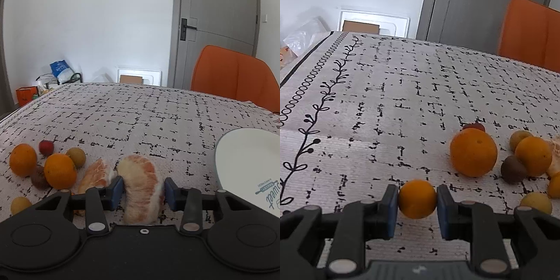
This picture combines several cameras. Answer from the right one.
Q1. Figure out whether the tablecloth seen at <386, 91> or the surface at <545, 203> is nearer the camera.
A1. That's the surface at <545, 203>.

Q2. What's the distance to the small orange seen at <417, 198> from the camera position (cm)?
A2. Roughly 13.8 cm from the viewpoint.

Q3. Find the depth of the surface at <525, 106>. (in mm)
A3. About 354 mm from the camera.

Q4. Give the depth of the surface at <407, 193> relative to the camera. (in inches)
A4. Looks like 5.5 in.

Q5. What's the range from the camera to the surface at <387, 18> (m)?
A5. Roughly 1.551 m from the viewpoint.

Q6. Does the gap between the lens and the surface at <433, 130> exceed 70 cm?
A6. no

